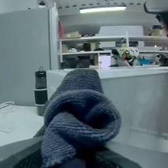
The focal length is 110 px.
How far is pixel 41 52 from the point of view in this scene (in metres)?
0.772

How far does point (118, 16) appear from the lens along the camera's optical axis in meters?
3.349

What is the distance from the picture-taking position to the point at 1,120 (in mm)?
505

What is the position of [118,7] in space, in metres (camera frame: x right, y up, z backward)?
(0.888, 1.852, -2.514)

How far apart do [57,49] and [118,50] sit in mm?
910

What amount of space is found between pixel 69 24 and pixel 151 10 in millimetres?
3770

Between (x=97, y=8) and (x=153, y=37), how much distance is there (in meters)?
1.878

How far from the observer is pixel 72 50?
3.320 metres

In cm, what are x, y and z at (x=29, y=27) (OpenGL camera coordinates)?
(-39.0, 42.4, -72.9)

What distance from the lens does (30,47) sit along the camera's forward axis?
75.3 cm

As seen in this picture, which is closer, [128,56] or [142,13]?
[128,56]

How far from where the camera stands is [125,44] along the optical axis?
10.673 ft

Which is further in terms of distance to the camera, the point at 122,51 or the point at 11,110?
the point at 122,51

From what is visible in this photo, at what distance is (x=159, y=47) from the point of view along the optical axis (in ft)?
13.308

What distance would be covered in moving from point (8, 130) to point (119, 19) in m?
3.983

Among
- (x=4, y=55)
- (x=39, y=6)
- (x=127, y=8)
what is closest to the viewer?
(x=4, y=55)

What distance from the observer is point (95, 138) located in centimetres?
7.8
